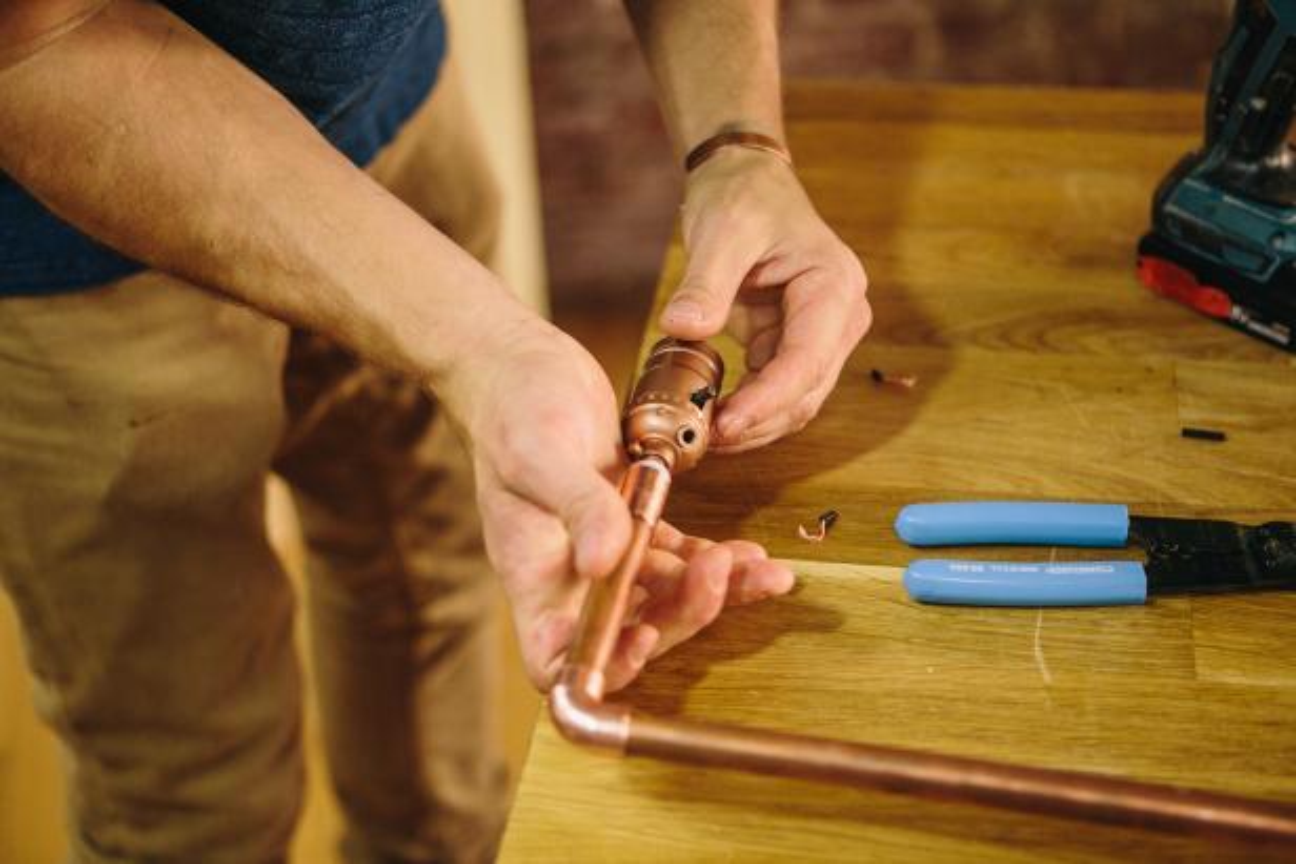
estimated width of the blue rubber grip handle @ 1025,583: 2 centimetres
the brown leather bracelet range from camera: 105 centimetres
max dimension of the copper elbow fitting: 4 centimetres
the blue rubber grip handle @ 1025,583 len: 11 centimetres
